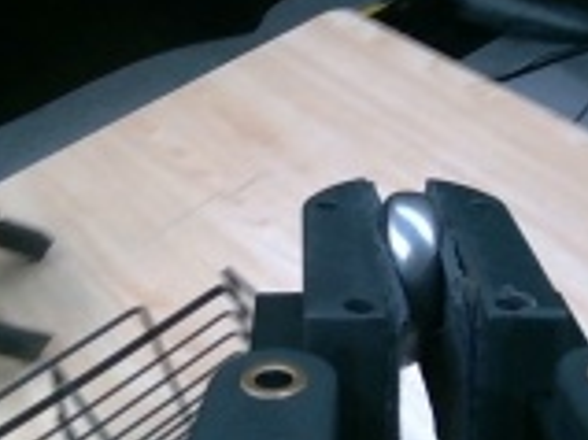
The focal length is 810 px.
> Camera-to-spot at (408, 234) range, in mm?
96
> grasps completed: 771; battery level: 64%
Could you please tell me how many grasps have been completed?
771 grasps
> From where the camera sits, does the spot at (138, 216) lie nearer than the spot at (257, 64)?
yes
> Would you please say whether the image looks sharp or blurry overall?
Rather blurry
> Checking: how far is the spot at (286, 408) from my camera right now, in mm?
65
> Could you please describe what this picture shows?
A dark gripper holds a shiny silver object between its jaws above a light wood-look table, with a black wire rack at the lower left.
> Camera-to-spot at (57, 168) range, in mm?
686
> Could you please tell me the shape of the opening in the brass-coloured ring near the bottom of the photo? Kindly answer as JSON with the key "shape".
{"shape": "round"}
